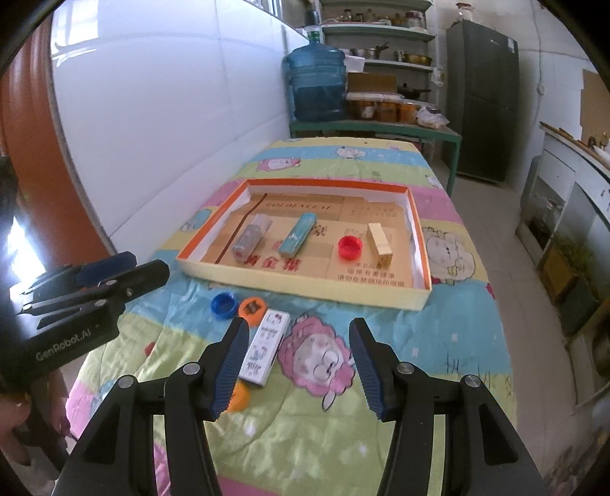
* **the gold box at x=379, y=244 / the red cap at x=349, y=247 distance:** 4.0 centimetres
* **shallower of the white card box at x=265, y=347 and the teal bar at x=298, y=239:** the white card box
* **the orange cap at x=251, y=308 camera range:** 23.5 centimetres
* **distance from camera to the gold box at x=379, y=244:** 27.3 centimetres
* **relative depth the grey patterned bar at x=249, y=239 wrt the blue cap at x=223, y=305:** 5.0 centimetres
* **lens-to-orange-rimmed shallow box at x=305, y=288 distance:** 24.0 centimetres
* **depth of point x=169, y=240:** 36.4 centimetres
